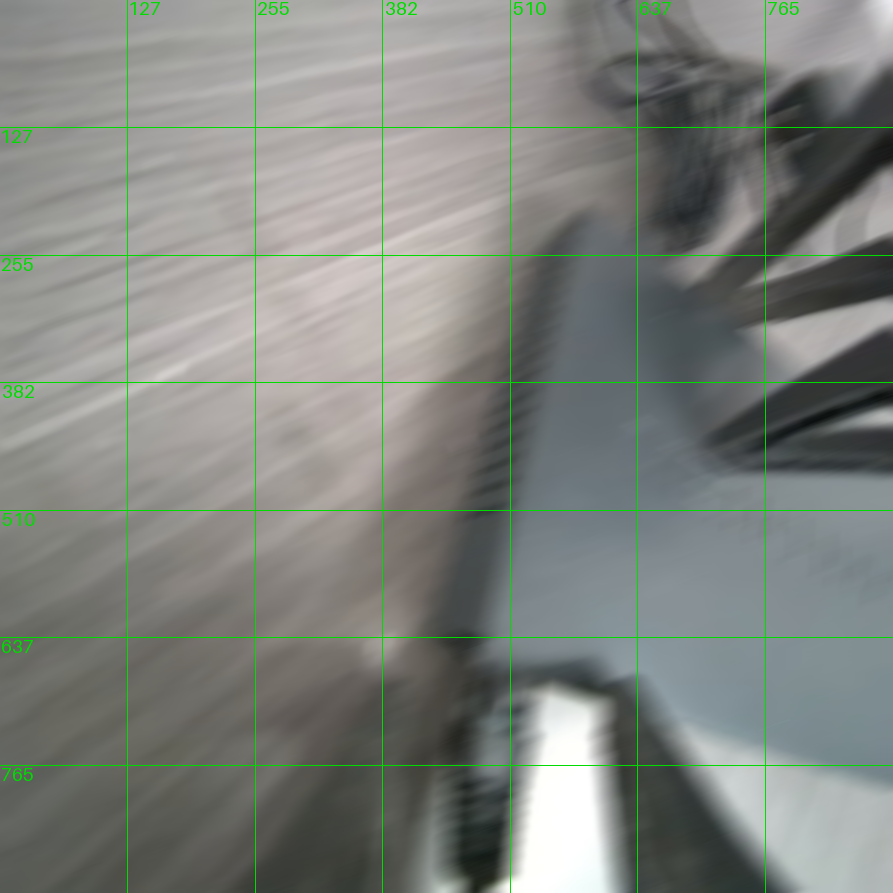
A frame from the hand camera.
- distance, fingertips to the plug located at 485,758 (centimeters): 1.9
